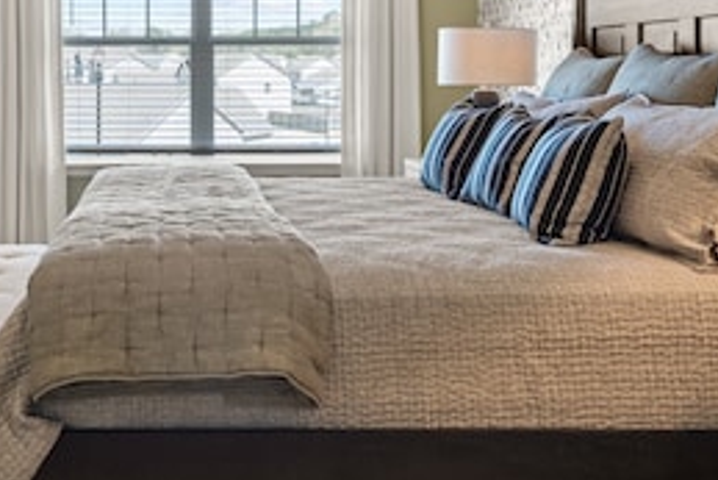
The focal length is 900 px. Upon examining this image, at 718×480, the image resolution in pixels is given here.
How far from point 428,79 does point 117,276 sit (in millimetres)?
3513

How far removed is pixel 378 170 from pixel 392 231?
259cm

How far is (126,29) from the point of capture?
4.89 metres

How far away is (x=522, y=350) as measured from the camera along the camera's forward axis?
1924mm

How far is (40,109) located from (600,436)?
347 centimetres

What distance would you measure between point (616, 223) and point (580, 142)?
0.67ft

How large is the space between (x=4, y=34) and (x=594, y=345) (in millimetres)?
3587

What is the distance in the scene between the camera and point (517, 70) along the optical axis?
153 inches

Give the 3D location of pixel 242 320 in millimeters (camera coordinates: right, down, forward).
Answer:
(-231, 153, 1774)

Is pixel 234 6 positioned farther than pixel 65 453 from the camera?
Yes

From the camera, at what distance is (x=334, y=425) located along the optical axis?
186 centimetres

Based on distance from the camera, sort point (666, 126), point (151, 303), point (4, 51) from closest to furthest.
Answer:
point (151, 303)
point (666, 126)
point (4, 51)

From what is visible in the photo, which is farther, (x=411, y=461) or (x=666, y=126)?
(x=666, y=126)

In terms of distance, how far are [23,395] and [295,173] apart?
3.42 metres

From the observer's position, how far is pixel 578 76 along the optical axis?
3484 millimetres

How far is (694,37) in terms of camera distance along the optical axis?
314cm

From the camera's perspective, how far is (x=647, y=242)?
2231 mm

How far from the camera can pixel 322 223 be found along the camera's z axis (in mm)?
2487

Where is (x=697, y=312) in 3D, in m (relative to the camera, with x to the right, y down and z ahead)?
(0.64, 0.12, 1.98)

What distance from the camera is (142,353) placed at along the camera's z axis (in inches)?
68.2

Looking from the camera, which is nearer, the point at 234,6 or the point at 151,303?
the point at 151,303

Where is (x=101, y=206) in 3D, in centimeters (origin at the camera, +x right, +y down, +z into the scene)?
(-69, -8, 236)

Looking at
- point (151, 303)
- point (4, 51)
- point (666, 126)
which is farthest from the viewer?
point (4, 51)
